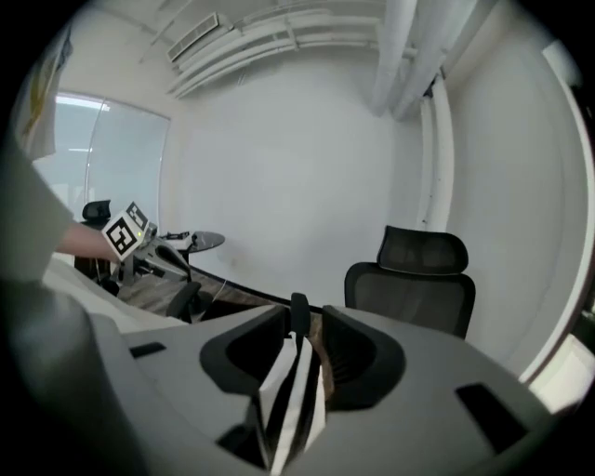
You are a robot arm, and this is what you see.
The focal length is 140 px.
Question: Hey, which is nearer the camera, pixel (246, 254) or pixel (189, 257)?
Answer: pixel (246, 254)

Question: From this vantage point, how far off is pixel (170, 228), in meters?
Answer: 2.01 m

Question: does pixel (337, 130) exceed 2.7 m in distance from the camera
Answer: no

Question: Does pixel (377, 152) appear deeper in the image than pixel (196, 306)?
Answer: no

Question: Give me the depth of pixel (315, 166). I need it in meters.
Answer: 1.19 m

Question: Estimate the real-world distance between pixel (189, 257) and pixel (315, 166). I need it in meters.
Answer: 2.33 m

Question: Say how far pixel (196, 306) is from pixel (246, 254). I need it in meters.
Answer: 0.81 m

